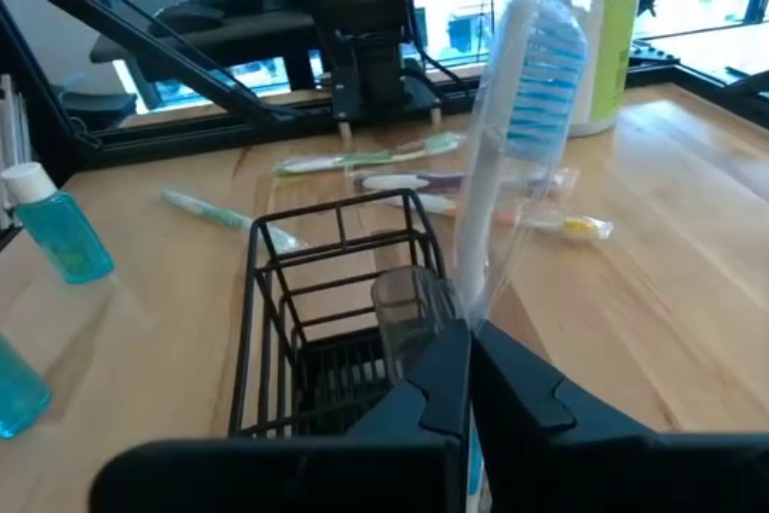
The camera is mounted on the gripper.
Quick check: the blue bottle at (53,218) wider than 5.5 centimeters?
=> No
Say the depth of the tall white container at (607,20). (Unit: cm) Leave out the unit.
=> 41.9
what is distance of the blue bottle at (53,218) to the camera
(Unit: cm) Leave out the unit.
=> 32.0
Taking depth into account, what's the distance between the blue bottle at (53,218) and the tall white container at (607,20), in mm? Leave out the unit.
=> 477
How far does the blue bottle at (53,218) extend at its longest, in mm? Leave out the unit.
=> 93
